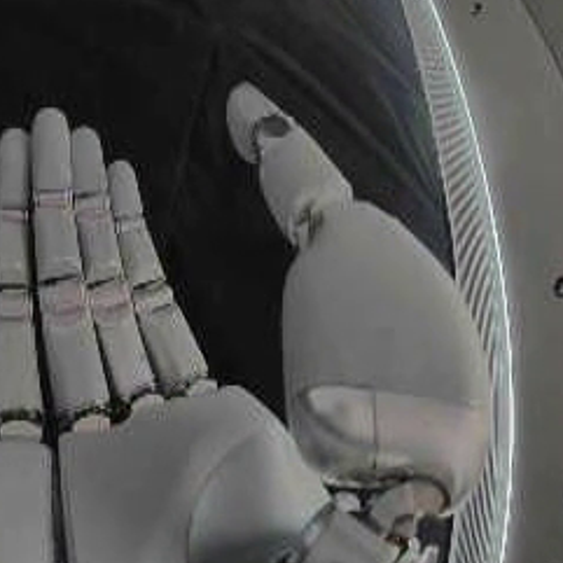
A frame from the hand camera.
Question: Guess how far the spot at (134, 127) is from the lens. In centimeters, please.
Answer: 57.1 cm

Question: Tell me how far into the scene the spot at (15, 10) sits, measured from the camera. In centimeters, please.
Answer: 38.3 cm

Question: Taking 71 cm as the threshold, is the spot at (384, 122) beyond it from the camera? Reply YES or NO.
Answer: YES

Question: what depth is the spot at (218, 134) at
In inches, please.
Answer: 28.1 in

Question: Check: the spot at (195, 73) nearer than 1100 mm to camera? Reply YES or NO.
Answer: YES

